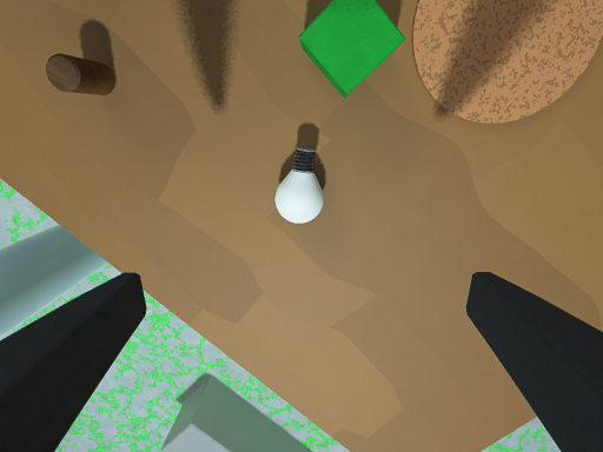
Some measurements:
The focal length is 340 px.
the cylinder at <79, 75> to the block at <350, 41> dist (cm): 12.6
the surface at <448, 425> to the coaster at <503, 53> dist (cm): 24.3
the bulb at <300, 190> to the surface at <189, 146> dist (cm): 7.3
the surface at <302, 18> to the surface at <6, 75> dist (cm): 16.7
the surface at <481, 59> to the surface at <338, 356> dist (cm): 19.5
closer: the coaster at <503, 53> or the block at <350, 41>: block
range to the bulb at <300, 190> (cm): 17.6
measured depth of the cylinder at <79, 75> (cm): 16.0
